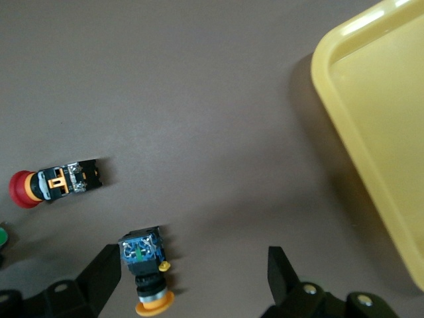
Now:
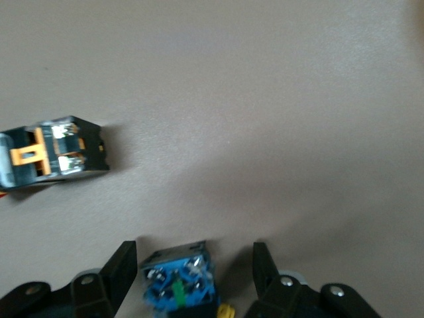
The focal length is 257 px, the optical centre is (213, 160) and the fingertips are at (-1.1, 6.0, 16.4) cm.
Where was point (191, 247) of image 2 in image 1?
[147, 230]
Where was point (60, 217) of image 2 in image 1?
[75, 211]
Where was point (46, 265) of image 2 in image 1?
[69, 238]
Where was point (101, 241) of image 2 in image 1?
[99, 225]
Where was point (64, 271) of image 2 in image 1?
[79, 242]
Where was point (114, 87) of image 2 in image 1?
[103, 135]
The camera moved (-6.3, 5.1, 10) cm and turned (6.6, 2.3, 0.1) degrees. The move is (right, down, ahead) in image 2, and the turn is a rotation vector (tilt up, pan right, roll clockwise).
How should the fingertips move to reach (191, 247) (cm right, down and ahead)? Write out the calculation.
In image 1: (147, 230)
Lens distortion: small
Corrected for the turn = (147, 230) rotated by (-6.6, -2.3, -0.1) degrees = (133, 264)
Parallax in x = 133 − 191 = -58 px
Pixels from centre = 133 − 213 = -80 px
Depth = (focal length × move right − pixels from centre × move ahead) / parallax = (257 × (-6.3) − (-80) × 10) / (-58) = (-1619.1 − (-800)) / (-58) = -819.1 / (-58) = 14.1 cm
Right of the camera = (x − centre x) × depth / focal length = (191 − 213) × 14.1 / 257 = -1.2 cm
Down from the camera = (y − centre y) × depth / focal length = (247 − 160) × 14.1 / 257 = 4.8 cm
Offset = (right, down, depth) − fingertips = (-1.2, 4.8, 14.1) − (-1.1, 6.0, 16.4) = (-0.1, -1.2, -2.3) cm
Between the fingers? maybe
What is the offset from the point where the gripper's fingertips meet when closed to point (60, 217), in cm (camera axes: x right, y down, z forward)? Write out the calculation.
In image 1: (75, 211)
Lens distortion: small, but the point shifts too little to triangulate reliably
Depth by eye ≈ 15.9 cm
Right of the camera ≈ -9.6 cm
Down from the camera ≈ 3.6 cm
Offset = (right, down, depth) − fingertips = (-9.6, 3.6, 15.9) − (-1.1, 6.0, 16.4) = (-8.5, -2.4, -0.5) cm
Between the fingers? no
